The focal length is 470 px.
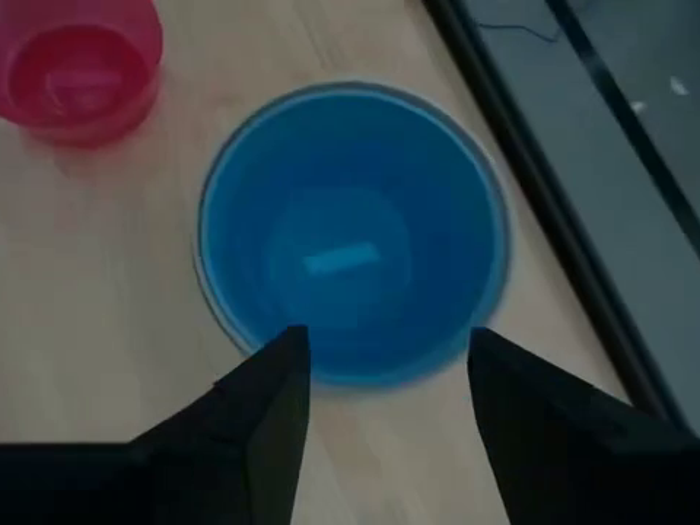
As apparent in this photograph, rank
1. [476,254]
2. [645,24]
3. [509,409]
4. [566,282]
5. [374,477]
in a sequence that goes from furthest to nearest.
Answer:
[645,24] → [566,282] → [374,477] → [476,254] → [509,409]

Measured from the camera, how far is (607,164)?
129.7cm

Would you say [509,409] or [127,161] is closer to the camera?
[509,409]

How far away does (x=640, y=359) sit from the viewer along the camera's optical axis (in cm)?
33.6

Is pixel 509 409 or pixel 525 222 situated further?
pixel 525 222

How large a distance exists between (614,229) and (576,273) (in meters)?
1.05

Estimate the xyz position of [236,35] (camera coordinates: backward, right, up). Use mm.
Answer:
(-349, -85, 169)

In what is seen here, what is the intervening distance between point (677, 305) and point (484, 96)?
1165mm

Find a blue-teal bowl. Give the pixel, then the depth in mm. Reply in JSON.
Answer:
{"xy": [355, 232], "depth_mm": 305}

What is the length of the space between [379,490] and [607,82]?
1448mm

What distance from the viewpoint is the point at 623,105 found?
135.9 cm

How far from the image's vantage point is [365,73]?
365 millimetres

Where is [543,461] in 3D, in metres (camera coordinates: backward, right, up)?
(-0.071, 0.029, -0.030)

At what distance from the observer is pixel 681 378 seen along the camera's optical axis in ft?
3.89

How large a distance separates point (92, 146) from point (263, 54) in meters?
0.14

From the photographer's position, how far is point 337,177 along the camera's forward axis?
0.978 feet

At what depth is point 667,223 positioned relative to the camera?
1292 millimetres

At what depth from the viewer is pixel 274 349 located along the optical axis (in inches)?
3.48
